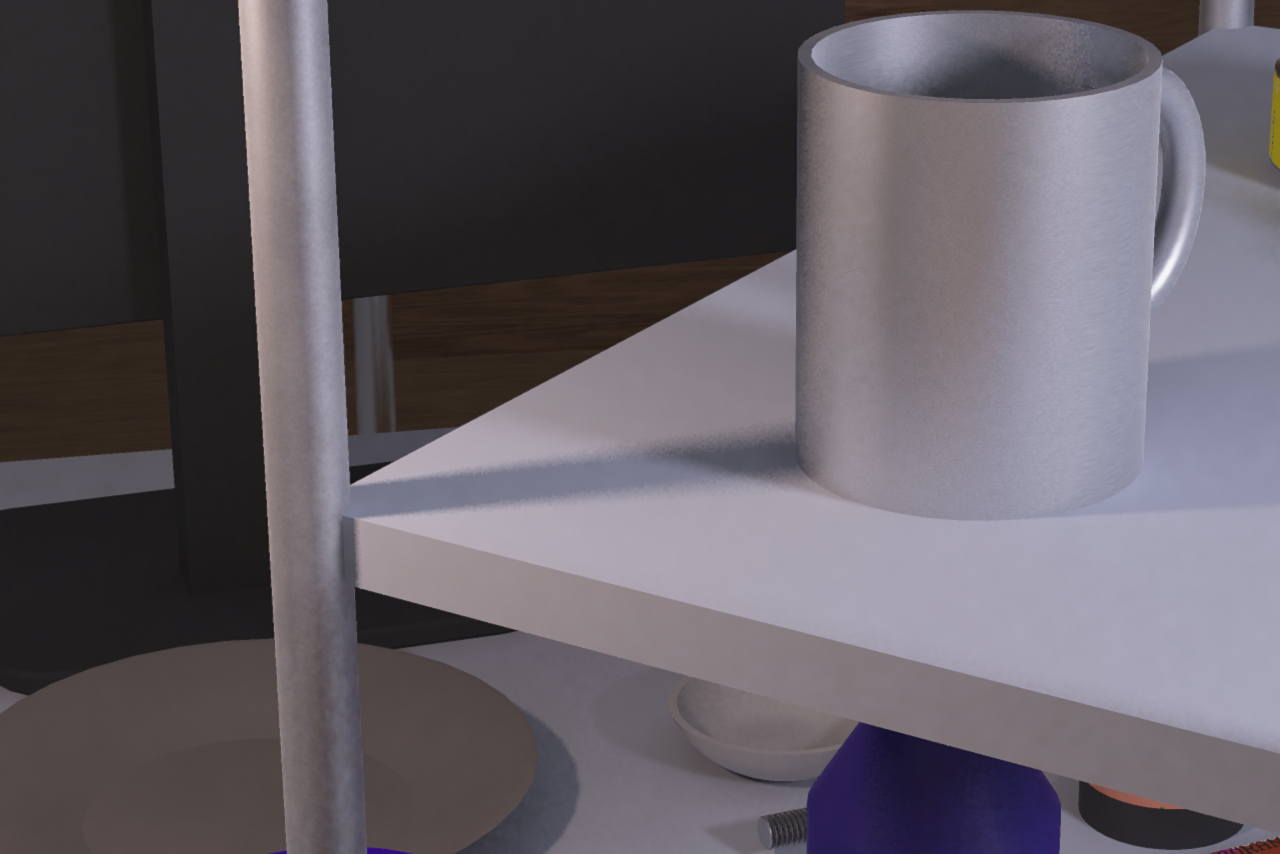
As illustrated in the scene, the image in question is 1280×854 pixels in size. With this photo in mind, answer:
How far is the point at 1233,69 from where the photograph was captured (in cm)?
105.1

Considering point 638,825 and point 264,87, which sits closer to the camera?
point 264,87

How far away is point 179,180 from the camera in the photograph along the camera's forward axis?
121.5cm

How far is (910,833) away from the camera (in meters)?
0.82

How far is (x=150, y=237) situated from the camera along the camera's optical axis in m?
1.25

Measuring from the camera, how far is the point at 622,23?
1274mm

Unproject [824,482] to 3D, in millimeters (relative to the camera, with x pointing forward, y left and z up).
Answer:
(722, -41, -12)

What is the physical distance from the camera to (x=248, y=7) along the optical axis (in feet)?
2.19

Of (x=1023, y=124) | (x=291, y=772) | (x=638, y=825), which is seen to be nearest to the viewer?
(x=1023, y=124)

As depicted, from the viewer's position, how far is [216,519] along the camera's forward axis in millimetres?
1266

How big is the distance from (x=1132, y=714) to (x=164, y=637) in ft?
2.23

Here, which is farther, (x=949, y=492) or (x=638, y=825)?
(x=638, y=825)

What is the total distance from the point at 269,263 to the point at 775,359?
6.31 inches

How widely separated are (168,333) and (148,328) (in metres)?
2.07

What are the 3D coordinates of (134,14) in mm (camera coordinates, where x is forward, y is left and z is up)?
(1215, 189, 154)

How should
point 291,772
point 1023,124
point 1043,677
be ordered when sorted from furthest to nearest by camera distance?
1. point 291,772
2. point 1023,124
3. point 1043,677

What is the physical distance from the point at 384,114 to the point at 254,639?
0.694 feet

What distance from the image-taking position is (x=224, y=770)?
1.15 metres

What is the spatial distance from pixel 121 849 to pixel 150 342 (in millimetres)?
2235

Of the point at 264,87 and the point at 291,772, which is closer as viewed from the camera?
the point at 264,87

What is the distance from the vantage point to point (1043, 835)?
0.83 m

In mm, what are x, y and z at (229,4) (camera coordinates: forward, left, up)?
(1197, 151, 156)

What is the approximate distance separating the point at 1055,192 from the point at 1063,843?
43.1cm
